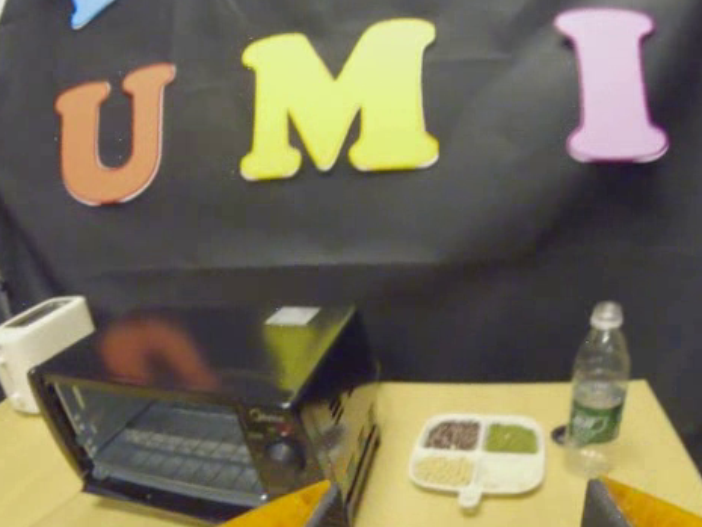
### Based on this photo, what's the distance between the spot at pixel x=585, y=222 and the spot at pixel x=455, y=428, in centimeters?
42.1 centimeters.

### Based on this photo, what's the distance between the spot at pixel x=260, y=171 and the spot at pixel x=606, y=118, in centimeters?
59.1 centimeters.

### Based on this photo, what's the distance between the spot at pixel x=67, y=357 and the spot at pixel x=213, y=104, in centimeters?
56.9 centimeters.

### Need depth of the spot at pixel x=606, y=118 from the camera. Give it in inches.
26.0 inches.

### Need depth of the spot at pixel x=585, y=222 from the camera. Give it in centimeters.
71.0 centimeters.

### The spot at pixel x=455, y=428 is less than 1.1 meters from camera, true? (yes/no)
Yes.

